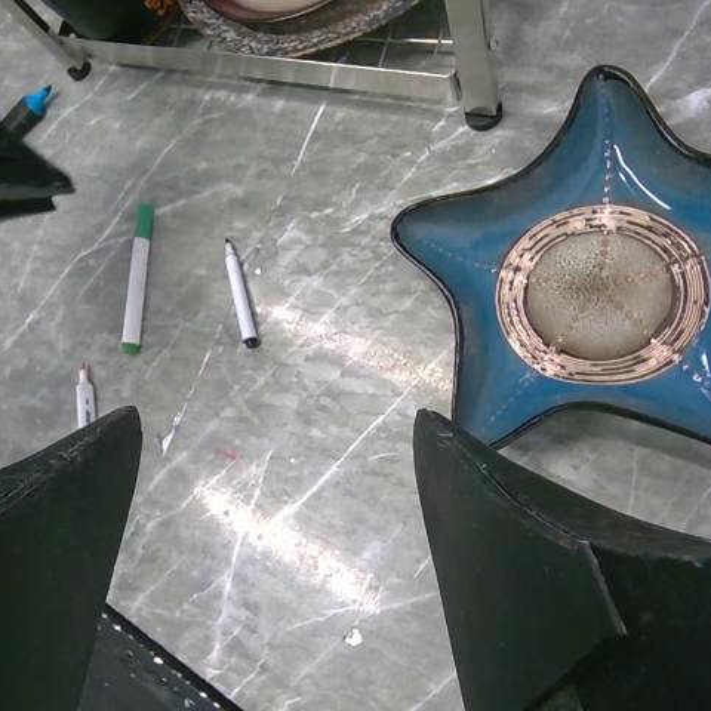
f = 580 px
Q1. Please identify whether the green cap seen at <145, 214> or the blue star dish seen at <594, 273> is farther from the gripper's fingertips.
A1. the green cap

Q2. Are the gripper's fingertips right or left of the white pen seen at <234, 270> from this viewpoint?
A2. right

Q3. Moving 60 cm along the pointing direction, do the gripper's fingertips overshoot the white pen seen at <234, 270>?
A3. yes

